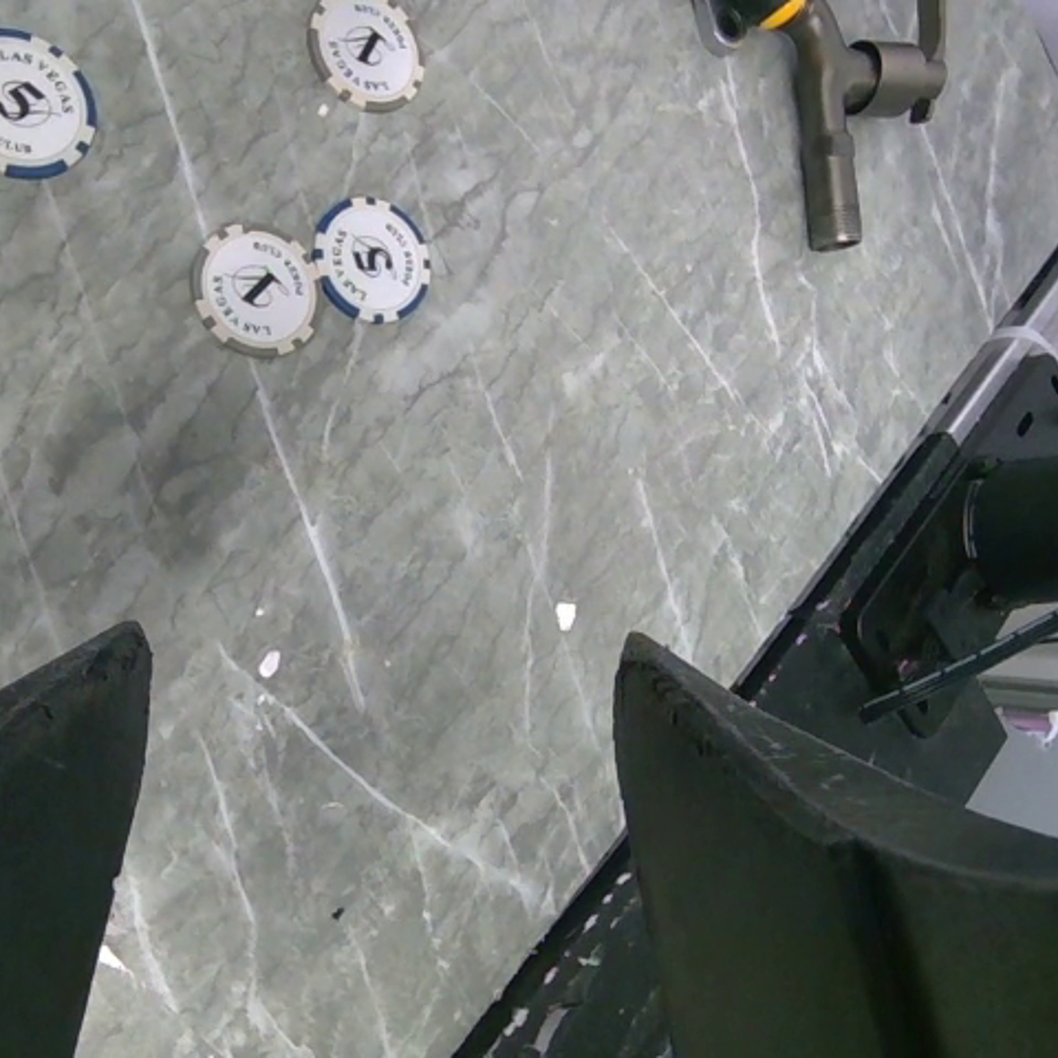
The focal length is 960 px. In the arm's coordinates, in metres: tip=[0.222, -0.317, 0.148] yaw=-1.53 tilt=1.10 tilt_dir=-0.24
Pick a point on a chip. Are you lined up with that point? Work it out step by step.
Chip: pixel (16, 109)
Going straight down, the gripper lands at: (172, 652)
Gap right in the image ≈ -0.051 m
Gap up in the image ≈ 0.143 m
Image right, in the arm's axes = (cos(yaw), sin(yaw)) = (cos(-1.53), sin(-1.53)) = (0.041, -0.999)
Image up, in the arm's axes = (-sin(yaw), cos(yaw)) = (0.999, 0.041)
Move = gap right * image right + gap up * image up = -0.051 * (0.041, -0.999) + 0.143 * (0.999, 0.041) = (0.141, 0.057) m
New position = tip + move = (0.222, -0.317) + (0.141, 0.057) = (0.363, -0.260) m
Length of the move = sqrt(0.141^2 + 0.057^2) = 0.152 m
Lined up (within 0.02 m)? 0.152 >= 0.02, so no
